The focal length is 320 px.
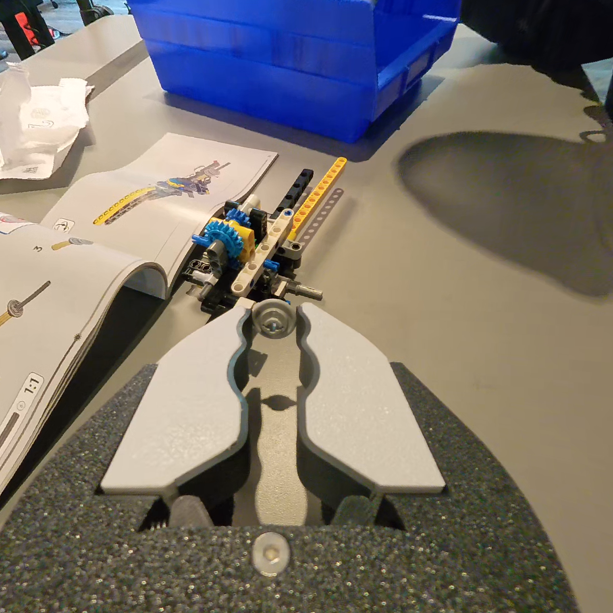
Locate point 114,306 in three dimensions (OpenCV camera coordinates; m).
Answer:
(-0.129, 0.002, 0.205)

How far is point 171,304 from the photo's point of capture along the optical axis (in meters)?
0.209

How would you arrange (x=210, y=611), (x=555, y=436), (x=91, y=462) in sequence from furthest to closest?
1. (x=555, y=436)
2. (x=91, y=462)
3. (x=210, y=611)

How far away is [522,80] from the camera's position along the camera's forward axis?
0.434m

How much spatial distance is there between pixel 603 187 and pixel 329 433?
34.7 cm

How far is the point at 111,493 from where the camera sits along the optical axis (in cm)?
5.5

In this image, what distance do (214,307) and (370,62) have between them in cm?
23.5

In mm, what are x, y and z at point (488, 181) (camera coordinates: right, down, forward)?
(150, -102, 304)

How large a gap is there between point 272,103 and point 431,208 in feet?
0.642

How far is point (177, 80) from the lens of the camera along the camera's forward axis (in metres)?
0.393

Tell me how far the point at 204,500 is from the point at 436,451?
5.1 centimetres

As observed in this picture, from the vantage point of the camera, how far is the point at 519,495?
6.3 centimetres

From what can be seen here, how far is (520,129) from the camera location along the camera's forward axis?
36.0cm

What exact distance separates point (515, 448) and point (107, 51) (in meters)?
0.700

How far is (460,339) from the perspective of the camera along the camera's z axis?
202 millimetres

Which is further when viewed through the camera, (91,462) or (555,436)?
(555,436)

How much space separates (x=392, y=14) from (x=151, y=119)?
29.9 cm

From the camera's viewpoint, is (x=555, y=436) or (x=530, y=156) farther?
(x=530, y=156)

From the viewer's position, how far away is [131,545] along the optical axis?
4.5 cm

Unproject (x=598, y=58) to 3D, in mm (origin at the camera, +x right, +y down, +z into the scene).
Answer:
(331, -281, 442)

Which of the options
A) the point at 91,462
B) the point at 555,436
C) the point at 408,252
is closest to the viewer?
the point at 91,462

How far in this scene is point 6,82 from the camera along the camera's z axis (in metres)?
0.263
